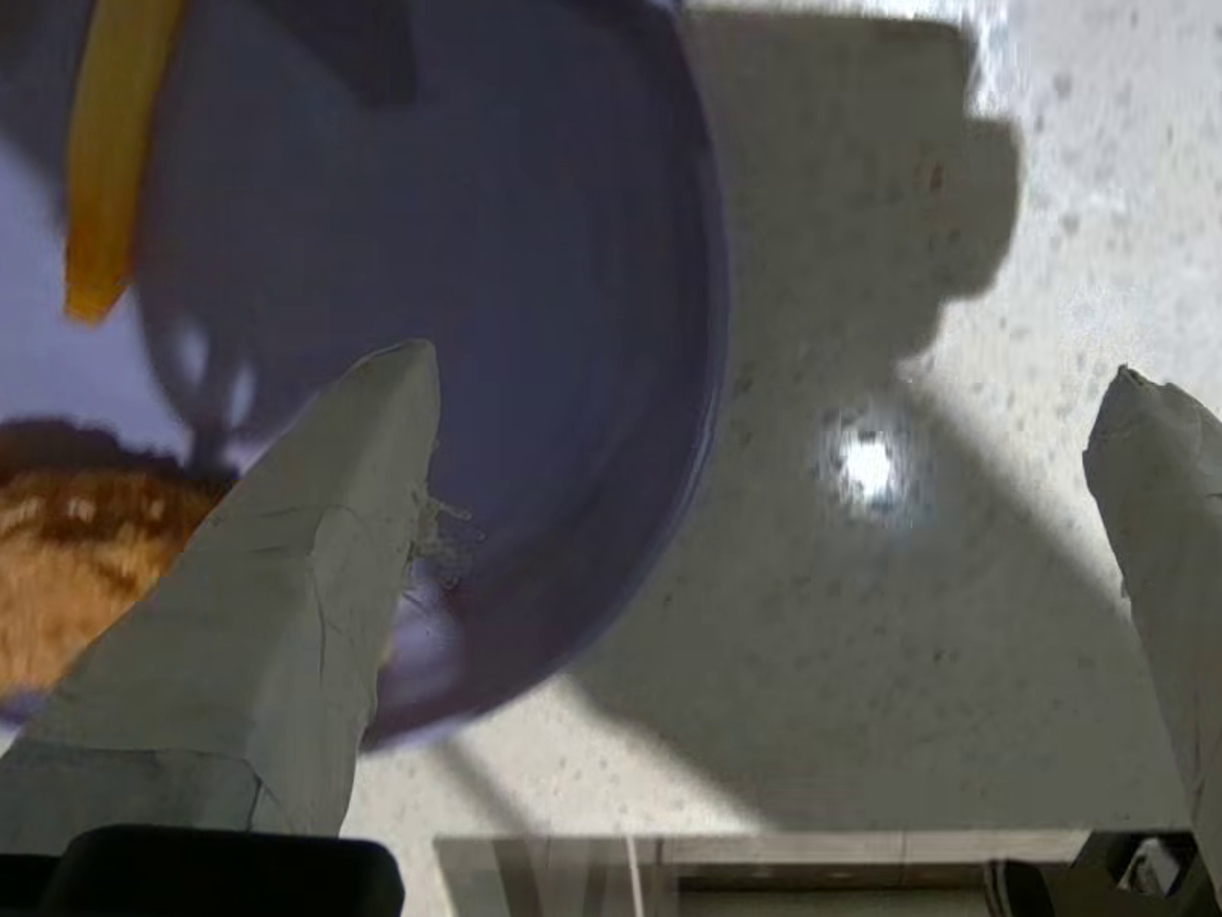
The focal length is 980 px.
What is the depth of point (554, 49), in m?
0.148
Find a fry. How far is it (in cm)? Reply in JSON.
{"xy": [113, 103], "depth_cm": 14.9}
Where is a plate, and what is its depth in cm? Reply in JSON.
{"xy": [430, 179], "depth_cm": 15.8}
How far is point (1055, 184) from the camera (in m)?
0.158
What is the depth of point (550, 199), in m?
0.159
